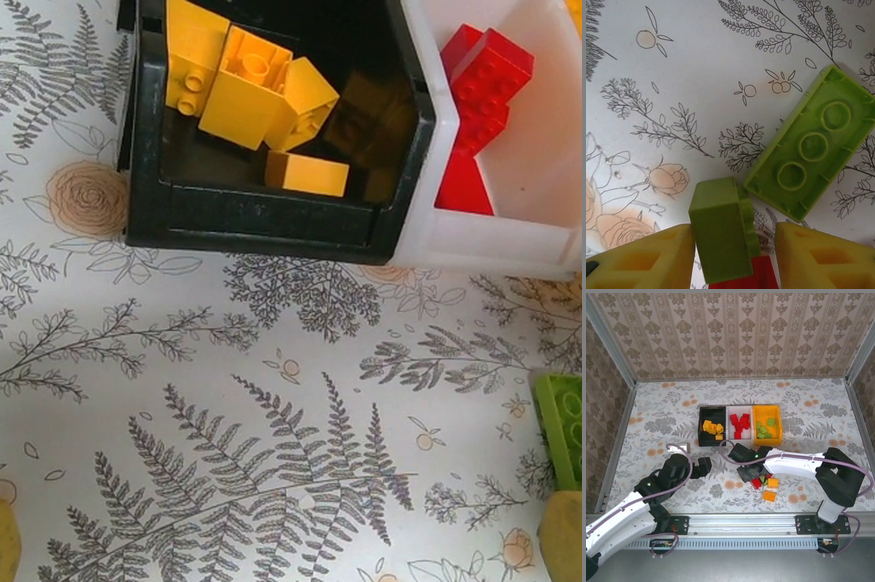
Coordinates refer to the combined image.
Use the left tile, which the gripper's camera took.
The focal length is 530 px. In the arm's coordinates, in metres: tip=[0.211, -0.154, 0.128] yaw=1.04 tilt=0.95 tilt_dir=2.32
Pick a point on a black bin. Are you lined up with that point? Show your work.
Black bin: pixel (237, 224)
Going straight down, the gripper lands at: (158, 548)
Offset right in the image ≈ 0.015 m
Offset up in the image ≈ 0.120 m
Image right, in the arm's axes = (cos(yaw), sin(yaw)) = (cos(1.04), sin(1.04)) = (0.506, 0.862)
Image up, in the arm's axes = (-sin(yaw), cos(yaw)) = (-0.862, 0.506)
Move = offset right × image right + offset up × image up = 0.015 × (0.506, 0.862) + 0.120 × (-0.862, 0.506) = (-0.096, 0.074) m
Goal = tip + move = (0.211, -0.154) + (-0.096, 0.074) = (0.115, -0.080) m
Distance to move = √((-0.096)² + 0.074²) = 0.121 m
Lined up (within 0.02 m)? 0.121 ≥ 0.02, so no
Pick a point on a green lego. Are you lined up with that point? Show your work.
Green lego: pixel (577, 432)
Going straight down, the gripper lands at: (158, 548)
Offset right in the image ≈ 0.212 m
Offset up in the image ≈ 0.057 m
Image right, in the arm's axes = (cos(yaw), sin(yaw)) = (cos(1.04), sin(1.04)) = (0.506, 0.862)
Image up, in the arm's axes = (-sin(yaw), cos(yaw)) = (-0.862, 0.506)
Move = offset right × image right + offset up × image up = 0.212 × (0.506, 0.862) + 0.057 × (-0.862, 0.506) = (0.058, 0.212) m
Goal = tip + move = (0.211, -0.154) + (0.058, 0.212) = (0.269, 0.058) m
Distance to move = √(0.058² + 0.212²) = 0.220 m
Lined up (within 0.02 m)? 0.220 ≥ 0.02, so no
